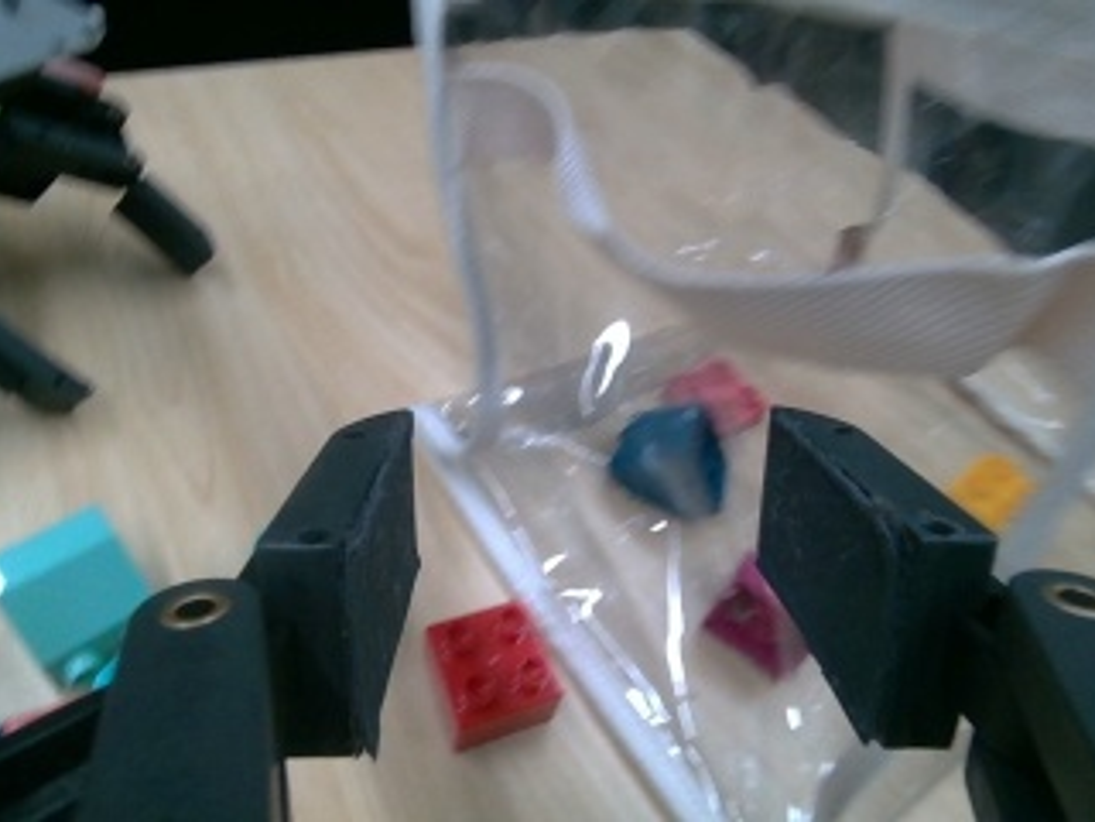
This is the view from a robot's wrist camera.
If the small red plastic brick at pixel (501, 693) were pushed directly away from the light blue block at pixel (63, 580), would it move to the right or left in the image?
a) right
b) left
a

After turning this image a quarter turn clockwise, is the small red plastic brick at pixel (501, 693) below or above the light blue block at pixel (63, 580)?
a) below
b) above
a

